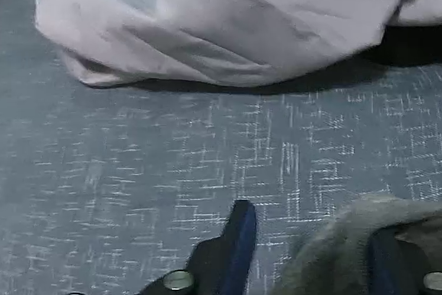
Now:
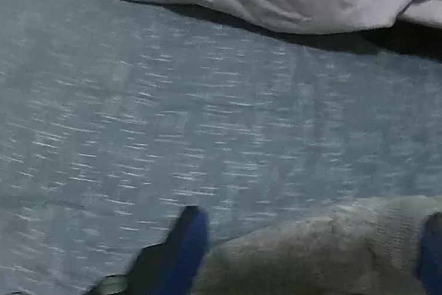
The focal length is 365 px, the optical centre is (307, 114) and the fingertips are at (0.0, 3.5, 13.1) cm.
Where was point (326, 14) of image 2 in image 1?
[285, 54]
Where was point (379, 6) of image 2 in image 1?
[355, 22]
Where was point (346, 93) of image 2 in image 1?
[342, 143]
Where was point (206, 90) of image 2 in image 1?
[176, 177]
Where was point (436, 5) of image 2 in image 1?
out of view
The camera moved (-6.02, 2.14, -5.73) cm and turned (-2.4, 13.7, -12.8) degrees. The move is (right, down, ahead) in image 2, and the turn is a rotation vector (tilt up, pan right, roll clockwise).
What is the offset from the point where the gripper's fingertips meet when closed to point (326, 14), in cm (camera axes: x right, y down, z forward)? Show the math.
In image 1: (285, 54)
Lens distortion: small
Without the rotation = (285, 54) rotated by (2.4, -13.7, 12.8) degrees = (211, 22)
Shift in x = 211 - 326 = -115 px
Pixels from centre = 211 - 307 = -96 px
Depth = (focal length × move right - pixels from centre × move ahead) / shift = (365 × (-6.02) - (-96) × (-5.73)) / (-115) = (-2197.3 - 550.08) / (-115) = -2747.38 / (-115) = 23.9 cm
Right of the camera ≈ 1.3 cm
Down from the camera ≈ -6.7 cm
From the fingertips = (right, down, depth) - fingertips = (1.3, -6.7, 23.9) - (0.0, 3.5, 13.1) = (1.3, -10.2, 10.8) cm
Is that point where the fingertips would close? no
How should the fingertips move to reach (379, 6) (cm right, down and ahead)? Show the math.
In image 1: (355, 22)
Lens distortion: small
Without the rotation = (355, 22) rotated by (2.4, -13.7, 12.8) degrees = (289, 10)
Shift in x = 289 - 379 = -90 px
Pixels from centre = 289 - 307 = -18 px
Depth = (focal length × move right - pixels from centre × move ahead) / shift = (365 × (-6.02) - (-18) × (-5.73)) / (-90) = (-2197.3 - 103.14) / (-90) = -2300.44 / (-90) = 25.6 cm
Right of the camera ≈ 5.3 cm
Down from the camera ≈ -7.9 cm
From the fingertips = (right, down, depth) - fingertips = (5.3, -7.9, 25.6) - (0.0, 3.5, 13.1) = (5.3, -11.4, 12.5) cm
Is that point where the fingertips would close? no
